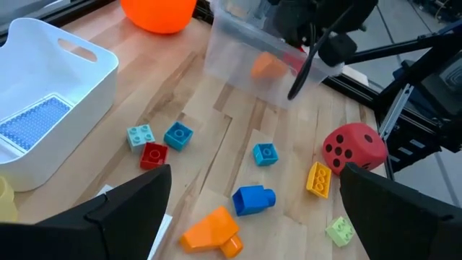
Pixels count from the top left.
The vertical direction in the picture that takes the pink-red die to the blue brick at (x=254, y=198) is down.
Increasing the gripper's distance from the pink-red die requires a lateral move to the left.
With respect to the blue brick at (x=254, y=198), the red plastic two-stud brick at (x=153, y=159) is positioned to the left in the frame.
